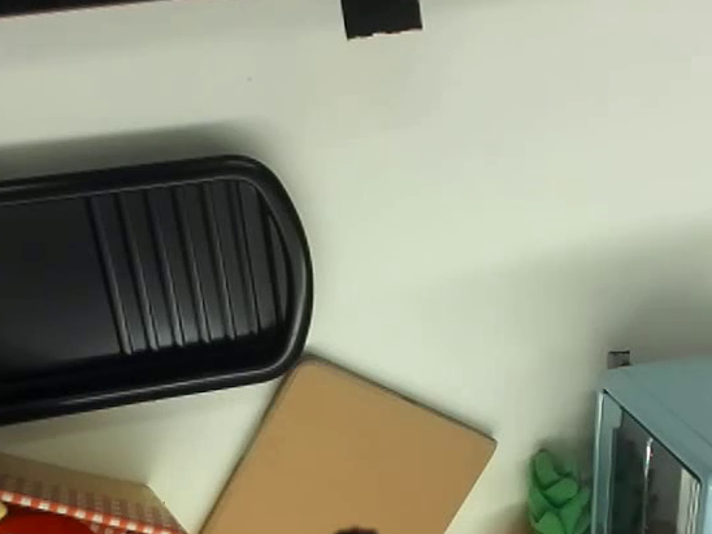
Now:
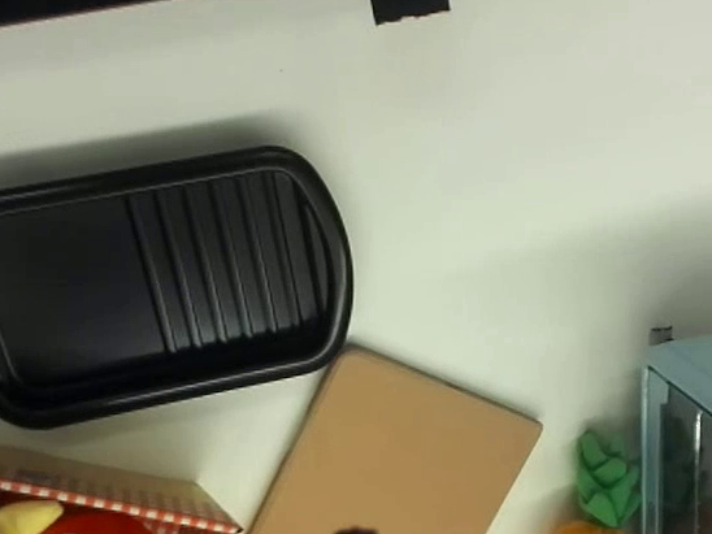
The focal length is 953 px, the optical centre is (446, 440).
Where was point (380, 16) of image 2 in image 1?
[351, 30]
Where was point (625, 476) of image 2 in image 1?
[576, 496]
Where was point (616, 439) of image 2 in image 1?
[569, 460]
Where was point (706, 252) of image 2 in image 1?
[665, 280]
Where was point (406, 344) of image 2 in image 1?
[364, 357]
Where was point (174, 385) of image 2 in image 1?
[129, 387]
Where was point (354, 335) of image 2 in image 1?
[312, 346]
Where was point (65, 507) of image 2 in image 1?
[9, 508]
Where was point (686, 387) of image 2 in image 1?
[638, 414]
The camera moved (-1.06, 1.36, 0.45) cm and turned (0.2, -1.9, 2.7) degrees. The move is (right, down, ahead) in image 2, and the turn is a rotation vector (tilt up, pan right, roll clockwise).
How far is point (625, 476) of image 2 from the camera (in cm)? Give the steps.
Match in image 1: (576, 496)
Lens distortion: small
Without the rotation = (576, 496) rotated by (-0.2, 1.9, -2.7) degrees = (611, 493)
Shift in y = 493 - 476 = 17 px
Pixels from centre = 493 - 440 = 53 px
Depth = (focal length * move down - pixels from centre * move ahead) / shift = (953 * 1.36 - 53 * 0.45) / 17 = (1296.08 - 23.85) / 17 = 1272.23 / 17 = 74.8 cm
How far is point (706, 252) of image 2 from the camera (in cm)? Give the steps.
Match in image 1: (665, 280)
Lens distortion: small
Without the rotation = (665, 280) rotated by (-0.2, 1.9, -2.7) degrees = (691, 271)
Shift in y = 271 - 252 = 19 px
Pixels from centre = 271 - 440 = -169 px
Depth = (focal length * move down - pixels from centre * move ahead) / shift = (953 * 1.36 - (-169) * 0.45) / 19 = (1296.08 - (-76.05)) / 19 = 1372.13 / 19 = 72.2 cm
